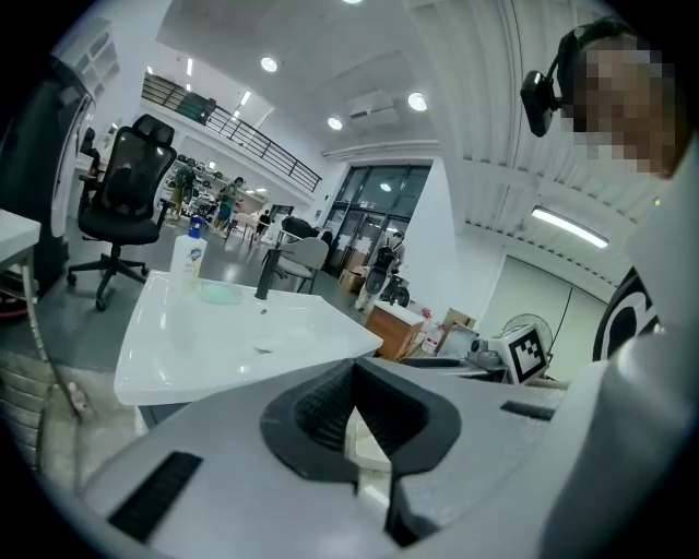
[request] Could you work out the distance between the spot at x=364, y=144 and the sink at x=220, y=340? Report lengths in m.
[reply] 7.227 metres
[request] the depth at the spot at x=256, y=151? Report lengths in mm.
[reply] 4562 millimetres
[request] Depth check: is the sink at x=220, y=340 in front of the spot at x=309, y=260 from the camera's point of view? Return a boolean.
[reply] True
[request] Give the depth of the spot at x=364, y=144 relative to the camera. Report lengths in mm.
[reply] 5279 millimetres
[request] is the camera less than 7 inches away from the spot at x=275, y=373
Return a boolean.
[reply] False
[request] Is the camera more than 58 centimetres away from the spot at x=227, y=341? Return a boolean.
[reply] False
